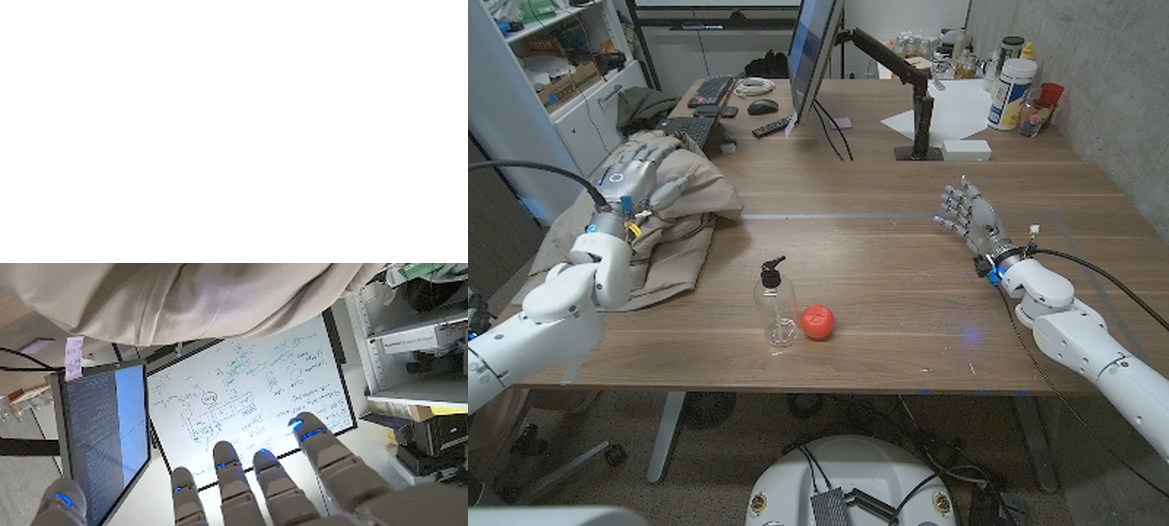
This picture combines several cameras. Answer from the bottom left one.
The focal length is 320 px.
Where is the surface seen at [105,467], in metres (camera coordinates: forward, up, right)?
(0.778, -0.173, -0.332)

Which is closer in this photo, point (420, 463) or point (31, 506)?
point (31, 506)

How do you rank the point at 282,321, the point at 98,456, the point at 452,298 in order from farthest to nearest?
the point at 452,298 > the point at 98,456 > the point at 282,321

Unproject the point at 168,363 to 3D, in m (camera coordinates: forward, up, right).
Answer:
(2.034, 0.176, -0.417)

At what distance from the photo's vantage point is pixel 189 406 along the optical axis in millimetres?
2071

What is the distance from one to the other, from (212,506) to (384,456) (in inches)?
49.49

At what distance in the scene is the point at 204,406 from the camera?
6.836 ft

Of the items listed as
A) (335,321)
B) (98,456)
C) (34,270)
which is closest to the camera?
(34,270)

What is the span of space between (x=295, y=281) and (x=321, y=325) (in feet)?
6.582

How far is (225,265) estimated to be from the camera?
211 mm

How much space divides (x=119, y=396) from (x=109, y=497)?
26.6 centimetres

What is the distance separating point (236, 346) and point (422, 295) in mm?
944

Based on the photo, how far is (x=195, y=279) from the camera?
8.53 inches

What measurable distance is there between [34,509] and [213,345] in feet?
4.715

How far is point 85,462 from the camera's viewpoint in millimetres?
655

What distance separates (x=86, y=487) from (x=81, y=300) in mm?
522

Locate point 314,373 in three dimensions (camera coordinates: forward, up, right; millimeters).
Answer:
(2174, 98, 457)

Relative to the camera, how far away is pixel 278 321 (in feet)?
0.911

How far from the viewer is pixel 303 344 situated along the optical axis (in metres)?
2.151

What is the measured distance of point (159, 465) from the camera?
2.336 m

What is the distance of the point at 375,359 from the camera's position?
2290 millimetres

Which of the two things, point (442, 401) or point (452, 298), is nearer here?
point (442, 401)

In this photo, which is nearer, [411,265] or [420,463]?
[411,265]
